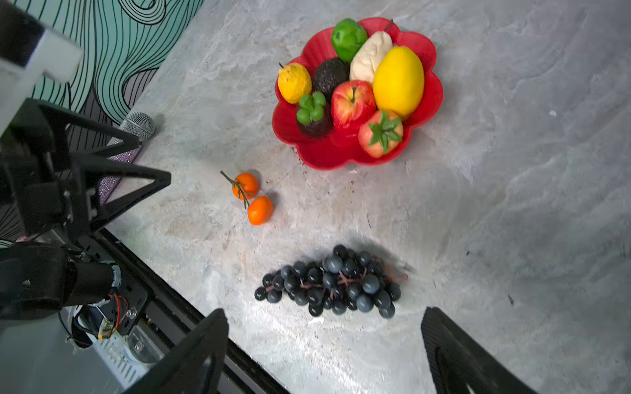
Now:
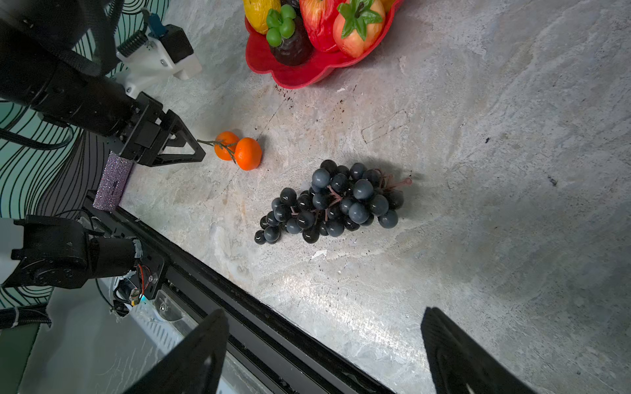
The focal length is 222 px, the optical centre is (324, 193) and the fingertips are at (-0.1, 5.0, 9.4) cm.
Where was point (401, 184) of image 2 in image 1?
[399, 278]
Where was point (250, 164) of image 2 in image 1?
[261, 221]
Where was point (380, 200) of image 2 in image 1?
[384, 296]
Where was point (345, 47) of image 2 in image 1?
[367, 149]
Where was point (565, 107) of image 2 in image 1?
[524, 243]
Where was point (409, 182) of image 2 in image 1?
[406, 277]
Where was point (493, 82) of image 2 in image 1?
[476, 206]
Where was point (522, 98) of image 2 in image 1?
[495, 226]
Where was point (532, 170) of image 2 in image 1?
[497, 287]
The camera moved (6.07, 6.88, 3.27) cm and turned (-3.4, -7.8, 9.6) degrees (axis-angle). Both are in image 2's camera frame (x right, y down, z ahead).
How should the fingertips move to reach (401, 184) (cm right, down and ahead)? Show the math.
Same point in image 1: (399, 278)
Lens distortion: small, but non-square pixels can throw off triangulation
Depth: about 21.9 cm
Right of the camera = (x - centre x) * depth / focal length = (401 - 324) * 21.9 / 222 = 7.6 cm
Down from the camera = (y - centre y) * depth / focal length = (184 - 193) * 21.9 / 222 = -0.9 cm
Offset = (right, down, depth) - fingertips = (7.6, -0.9, 21.9) - (-0.1, 5.0, 9.4) = (7.7, -5.9, 12.5) cm
Between the fingers? no
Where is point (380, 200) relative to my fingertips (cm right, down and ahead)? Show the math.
Same point in image 1: (384, 296)
Lens distortion: small, but non-square pixels can throw off triangulation
Depth: about 19.3 cm
Right of the camera = (x - centre x) * depth / focal length = (380 - 324) * 19.3 / 222 = 4.9 cm
Down from the camera = (y - centre y) * depth / focal length = (200 - 193) * 19.3 / 222 = 0.6 cm
Offset = (right, down, depth) - fingertips = (4.9, 0.6, 19.3) - (-0.1, 5.0, 9.4) = (5.0, -4.4, 9.9) cm
Between the fingers? no
